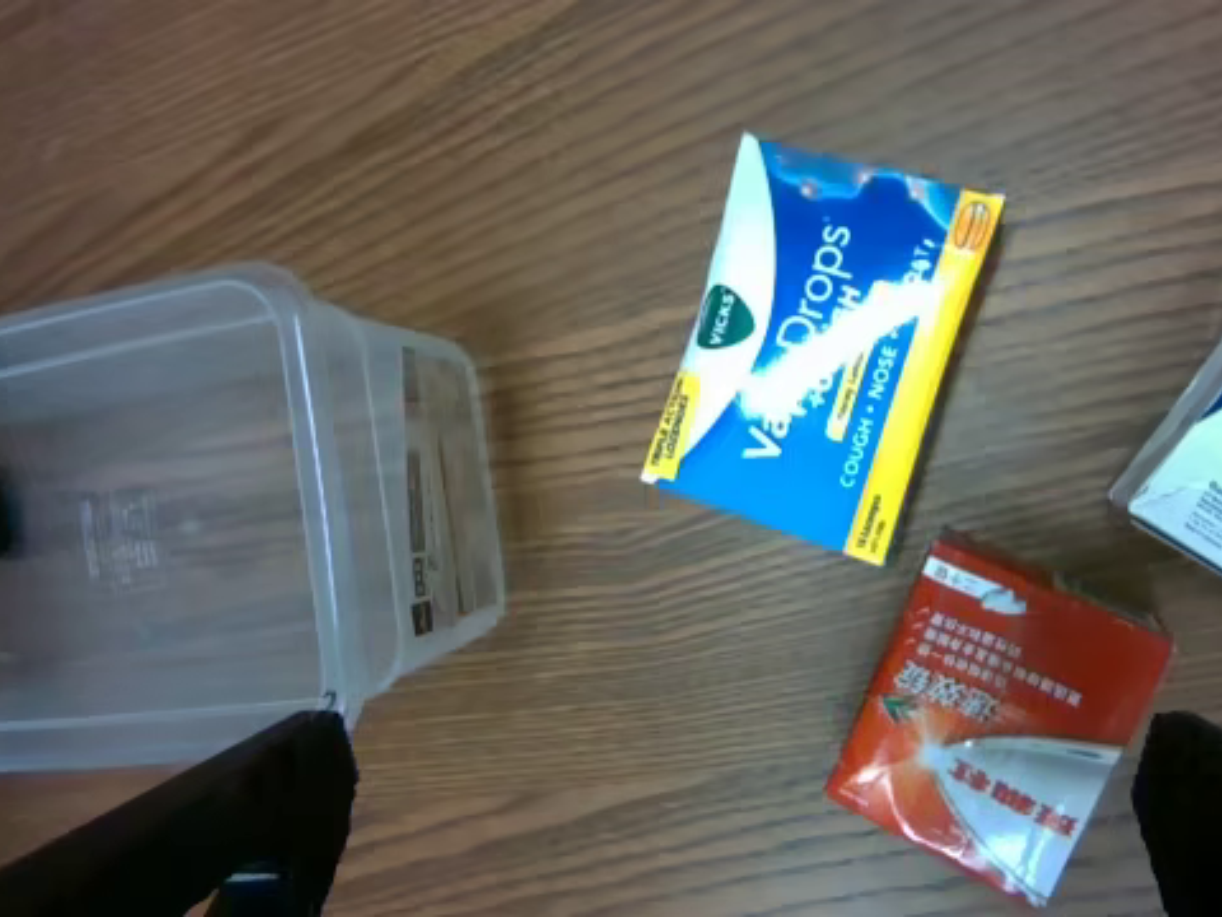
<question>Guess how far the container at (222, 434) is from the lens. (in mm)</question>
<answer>348 millimetres</answer>
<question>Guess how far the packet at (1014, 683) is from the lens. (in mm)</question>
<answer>234 millimetres</answer>
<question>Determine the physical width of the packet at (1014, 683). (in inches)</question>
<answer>2.7 inches</answer>
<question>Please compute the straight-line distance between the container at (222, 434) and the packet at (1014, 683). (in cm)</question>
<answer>32.6 centimetres</answer>
